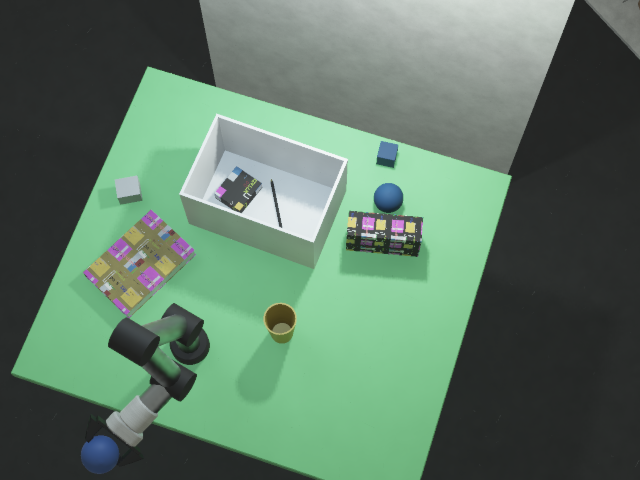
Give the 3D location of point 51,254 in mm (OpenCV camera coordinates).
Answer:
(-789, 43, 3200)

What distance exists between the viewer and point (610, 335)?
122.28 inches

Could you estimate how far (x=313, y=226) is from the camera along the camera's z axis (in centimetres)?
241.8

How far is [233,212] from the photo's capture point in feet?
7.38

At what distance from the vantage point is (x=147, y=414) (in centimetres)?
209.2

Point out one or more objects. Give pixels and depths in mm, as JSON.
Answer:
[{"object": "box", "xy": [238, 190], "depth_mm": 2418}, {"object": "cup", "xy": [280, 322], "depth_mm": 2336}]

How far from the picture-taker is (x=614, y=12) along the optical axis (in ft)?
11.36

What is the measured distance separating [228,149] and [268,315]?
43.1cm

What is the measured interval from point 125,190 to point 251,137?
1.011ft

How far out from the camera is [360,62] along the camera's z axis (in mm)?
2862

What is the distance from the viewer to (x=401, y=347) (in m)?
2.32

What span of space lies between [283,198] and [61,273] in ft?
1.69

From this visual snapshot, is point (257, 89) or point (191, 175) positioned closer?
point (191, 175)

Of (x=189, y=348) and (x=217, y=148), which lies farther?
(x=217, y=148)

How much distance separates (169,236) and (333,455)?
0.59m

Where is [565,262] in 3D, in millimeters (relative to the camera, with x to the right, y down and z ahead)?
(718, 66, 3184)

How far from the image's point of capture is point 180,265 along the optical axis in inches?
93.46

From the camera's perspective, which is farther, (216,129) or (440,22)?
(440,22)
